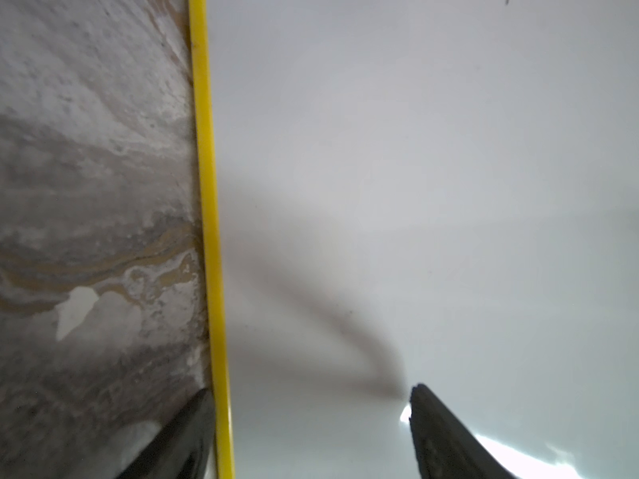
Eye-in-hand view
In this image, the depth of the whiteboard at column 433, row 165 is roughly 9.8 cm.
In camera coordinates, the spot at pixel column 336, row 65 has a depth of 9.2 cm.
From the viewpoint of this photo, the table at column 59, row 165 is 6.8 cm away.
The range from the camera to the spot at pixel column 139, row 299 is 7.9 cm.
The distance separating the table at column 59, row 165 and the whiteboard at column 433, row 165 is roughly 11.3 cm.
Relative to the camera, the spot at pixel column 194, row 97 sits at a depth of 9.2 cm.
